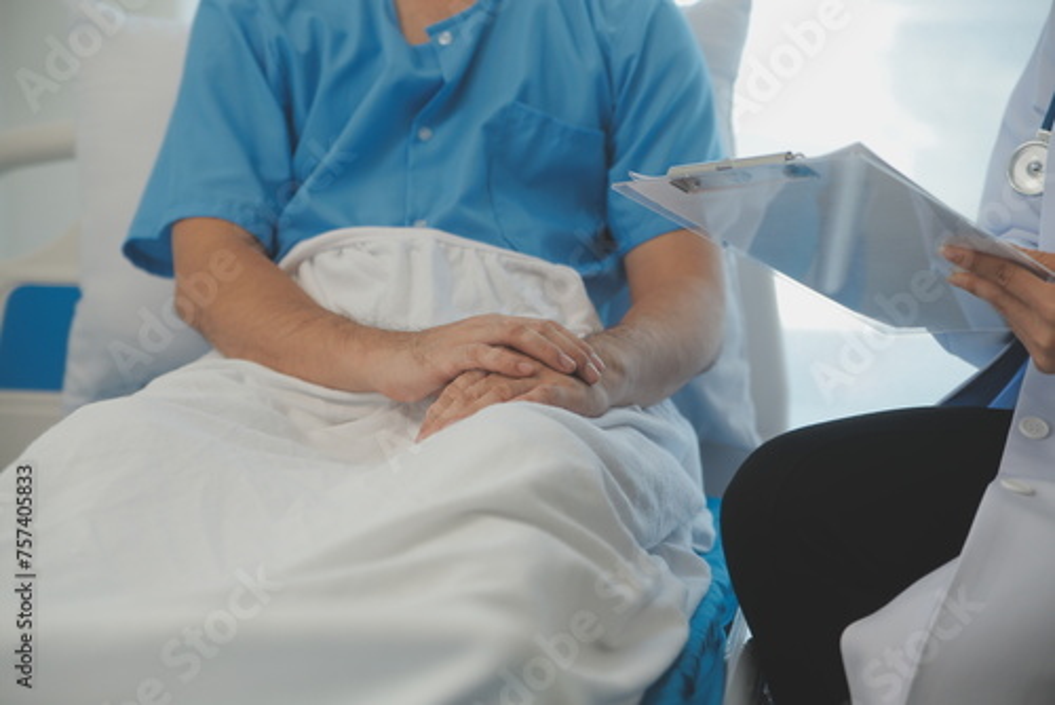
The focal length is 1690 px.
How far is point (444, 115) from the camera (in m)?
1.866
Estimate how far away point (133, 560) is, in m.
1.294
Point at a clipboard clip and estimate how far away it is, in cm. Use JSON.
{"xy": [729, 169], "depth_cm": 128.8}
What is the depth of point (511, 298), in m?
1.749
